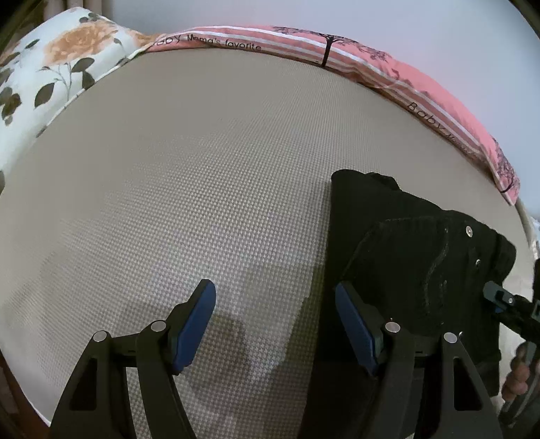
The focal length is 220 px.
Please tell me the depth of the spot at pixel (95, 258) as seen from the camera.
approximately 12.9 cm
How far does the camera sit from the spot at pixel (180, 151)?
approximately 19.0 cm
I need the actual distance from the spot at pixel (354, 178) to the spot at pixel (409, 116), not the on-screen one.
approximately 30.2 cm
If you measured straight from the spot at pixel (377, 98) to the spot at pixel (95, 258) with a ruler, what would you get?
approximately 46.4 cm
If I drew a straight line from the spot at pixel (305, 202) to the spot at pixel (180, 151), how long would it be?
approximately 12.7 cm
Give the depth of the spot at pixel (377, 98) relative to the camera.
approximately 32.1 cm
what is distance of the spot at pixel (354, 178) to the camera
approximately 17.0 cm
